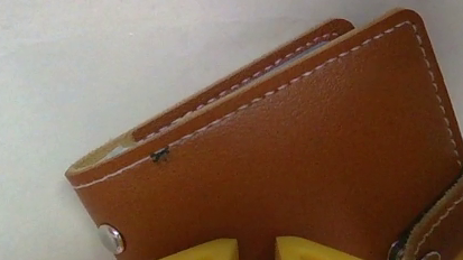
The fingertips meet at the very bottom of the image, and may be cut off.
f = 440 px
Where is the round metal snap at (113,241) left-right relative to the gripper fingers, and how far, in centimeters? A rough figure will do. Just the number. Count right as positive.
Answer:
-3
